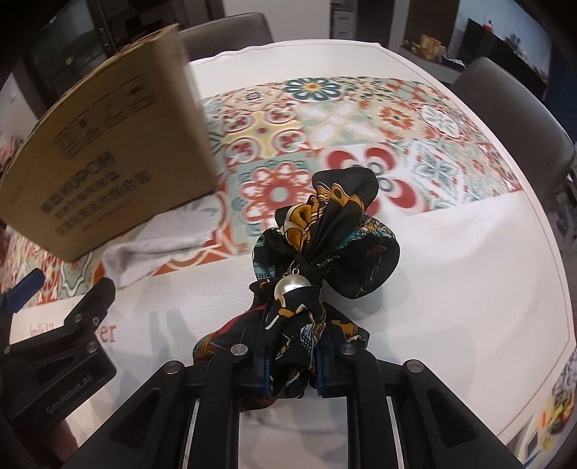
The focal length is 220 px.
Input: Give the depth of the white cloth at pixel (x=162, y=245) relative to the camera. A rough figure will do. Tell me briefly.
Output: Somewhere near 172 mm.
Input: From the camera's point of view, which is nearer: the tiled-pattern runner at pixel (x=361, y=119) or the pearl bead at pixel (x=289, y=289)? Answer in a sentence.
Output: The pearl bead is nearer the lens.
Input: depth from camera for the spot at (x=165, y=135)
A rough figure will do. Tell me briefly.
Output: Depth: 122 mm.
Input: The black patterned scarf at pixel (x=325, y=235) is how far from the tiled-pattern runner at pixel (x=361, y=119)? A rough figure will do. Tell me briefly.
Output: Straight line: 223 mm.
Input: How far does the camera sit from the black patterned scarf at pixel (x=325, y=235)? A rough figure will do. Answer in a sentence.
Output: Its depth is about 102 mm.
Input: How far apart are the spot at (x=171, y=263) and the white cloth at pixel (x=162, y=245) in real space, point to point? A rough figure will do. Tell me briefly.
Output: Roughly 18 mm.
